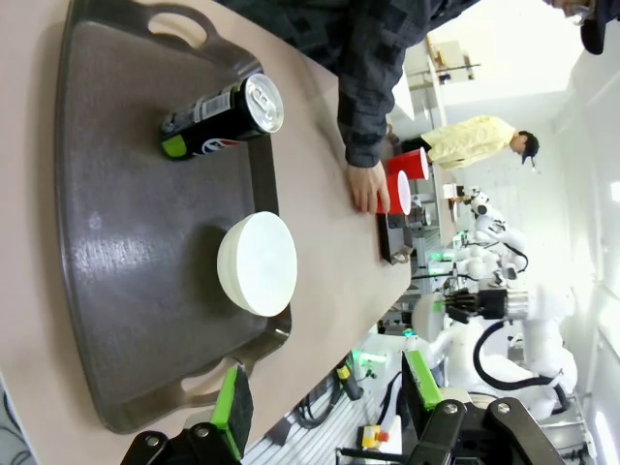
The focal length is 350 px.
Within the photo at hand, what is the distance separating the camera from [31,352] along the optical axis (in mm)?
199

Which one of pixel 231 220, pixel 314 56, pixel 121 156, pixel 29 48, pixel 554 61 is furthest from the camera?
pixel 554 61

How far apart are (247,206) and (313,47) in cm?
37.4

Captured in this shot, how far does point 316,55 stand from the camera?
2.056ft

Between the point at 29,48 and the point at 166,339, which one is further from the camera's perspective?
the point at 166,339

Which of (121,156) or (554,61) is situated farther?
(554,61)

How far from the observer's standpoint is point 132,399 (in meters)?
0.28

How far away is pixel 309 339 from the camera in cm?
54.7

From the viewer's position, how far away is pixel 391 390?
1213 mm

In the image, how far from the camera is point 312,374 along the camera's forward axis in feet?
1.79

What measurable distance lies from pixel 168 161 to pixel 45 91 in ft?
0.49

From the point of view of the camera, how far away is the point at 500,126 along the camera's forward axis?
226.4 cm

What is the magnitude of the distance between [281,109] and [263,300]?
0.20 metres

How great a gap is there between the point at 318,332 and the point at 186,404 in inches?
11.90

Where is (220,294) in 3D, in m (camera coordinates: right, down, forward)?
(-0.095, 0.062, 0.396)

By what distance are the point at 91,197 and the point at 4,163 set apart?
86 mm

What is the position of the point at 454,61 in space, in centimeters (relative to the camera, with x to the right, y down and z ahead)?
(167.3, -196.1, 326.5)

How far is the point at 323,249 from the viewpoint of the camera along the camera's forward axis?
611 millimetres

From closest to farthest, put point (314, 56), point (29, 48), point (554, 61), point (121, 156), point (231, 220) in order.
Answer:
point (29, 48) → point (121, 156) → point (231, 220) → point (314, 56) → point (554, 61)

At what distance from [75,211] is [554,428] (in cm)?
499.1

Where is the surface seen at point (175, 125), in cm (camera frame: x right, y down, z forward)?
(-12.0, -10.9, 30.8)

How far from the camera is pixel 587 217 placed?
10.138 feet

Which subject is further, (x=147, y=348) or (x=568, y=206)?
(x=568, y=206)
